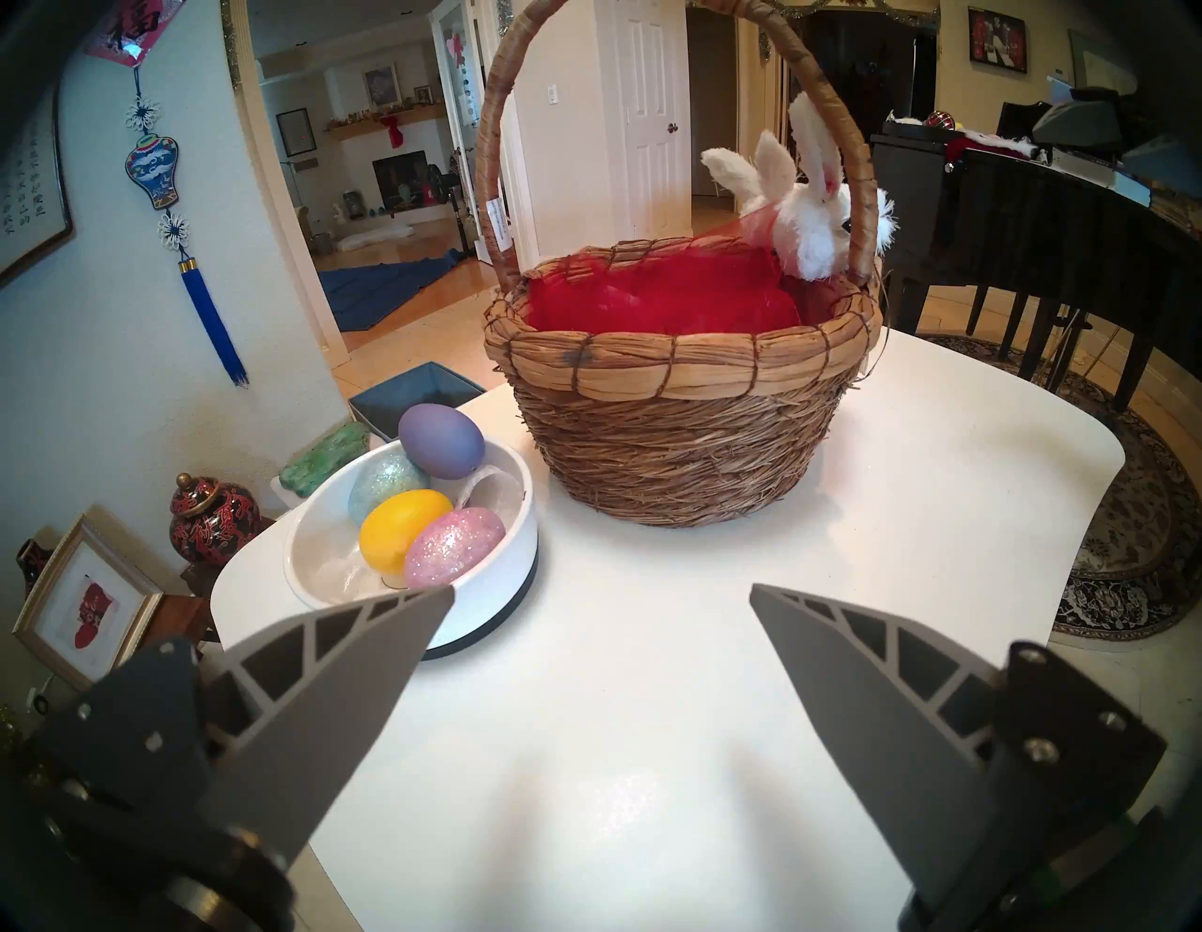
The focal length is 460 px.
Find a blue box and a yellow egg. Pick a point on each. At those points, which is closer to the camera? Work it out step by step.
Blue box: pixel (432, 383), depth ~ 160.1 cm
Yellow egg: pixel (402, 516), depth ~ 23.5 cm
Depths: 23.5 < 160.1
Closer to the camera: yellow egg
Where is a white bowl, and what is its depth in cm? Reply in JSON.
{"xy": [327, 574], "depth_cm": 24.5}
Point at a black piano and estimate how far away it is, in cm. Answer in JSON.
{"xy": [995, 221], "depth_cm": 83.9}
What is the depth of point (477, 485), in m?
0.265
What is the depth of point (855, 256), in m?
0.243
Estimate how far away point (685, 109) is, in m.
3.106
